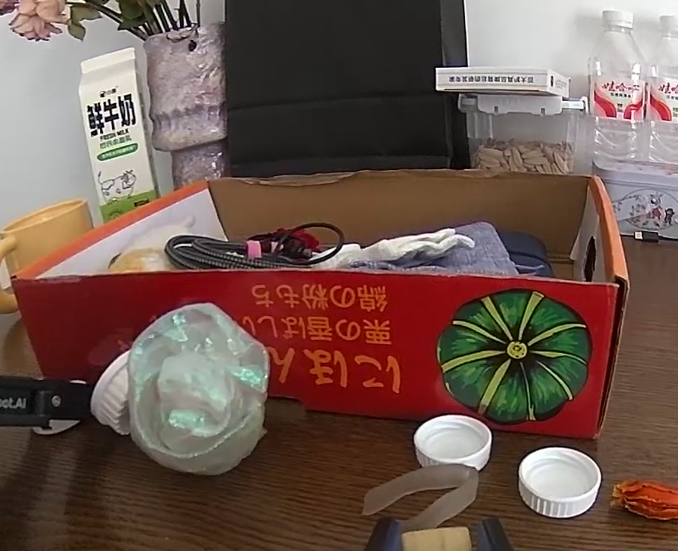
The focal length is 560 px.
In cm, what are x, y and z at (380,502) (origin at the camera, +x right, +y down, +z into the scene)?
(1.4, 8.1, 18.9)

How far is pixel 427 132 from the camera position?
21.36 inches

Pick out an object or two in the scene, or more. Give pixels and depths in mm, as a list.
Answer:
- orange dried husk [652, 496]: 160 mm
- box [325, 338]: 233 mm
- crumpled plastic bag [197, 398]: 196 mm
- black paper bag [348, 44]: 549 mm
- translucent strip [463, 486]: 186 mm

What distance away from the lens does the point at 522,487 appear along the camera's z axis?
0.178 metres

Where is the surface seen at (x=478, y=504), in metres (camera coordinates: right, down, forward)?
(0.049, 0.082, 0.184)

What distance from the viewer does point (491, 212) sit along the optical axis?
0.413 m

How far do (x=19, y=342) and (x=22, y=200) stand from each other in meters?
0.705

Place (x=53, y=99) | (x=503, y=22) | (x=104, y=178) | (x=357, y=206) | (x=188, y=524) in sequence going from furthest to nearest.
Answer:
1. (x=53, y=99)
2. (x=104, y=178)
3. (x=503, y=22)
4. (x=357, y=206)
5. (x=188, y=524)

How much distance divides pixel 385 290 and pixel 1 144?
105.7 centimetres

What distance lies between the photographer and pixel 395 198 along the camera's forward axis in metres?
0.438

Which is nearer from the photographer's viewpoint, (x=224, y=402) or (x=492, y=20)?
(x=224, y=402)

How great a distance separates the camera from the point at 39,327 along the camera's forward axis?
0.306 meters

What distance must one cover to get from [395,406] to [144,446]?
0.349 feet

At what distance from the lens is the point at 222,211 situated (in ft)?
1.647

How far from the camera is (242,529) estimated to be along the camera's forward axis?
0.189m

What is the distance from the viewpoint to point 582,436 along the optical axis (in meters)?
0.208

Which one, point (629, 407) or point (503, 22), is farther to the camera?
point (503, 22)

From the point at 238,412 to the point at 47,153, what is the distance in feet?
2.966
